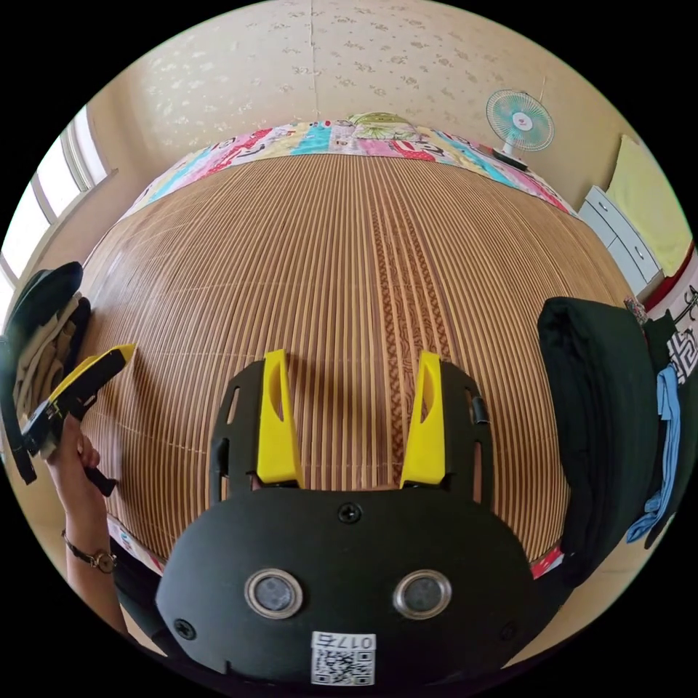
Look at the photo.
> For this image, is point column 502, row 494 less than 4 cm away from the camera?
No.
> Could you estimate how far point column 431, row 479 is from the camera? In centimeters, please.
5.7 cm.
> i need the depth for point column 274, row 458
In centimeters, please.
6.4 cm.
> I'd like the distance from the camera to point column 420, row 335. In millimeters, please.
148 mm.
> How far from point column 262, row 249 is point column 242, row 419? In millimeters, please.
184 mm.
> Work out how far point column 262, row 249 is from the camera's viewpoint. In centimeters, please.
18.7 cm.
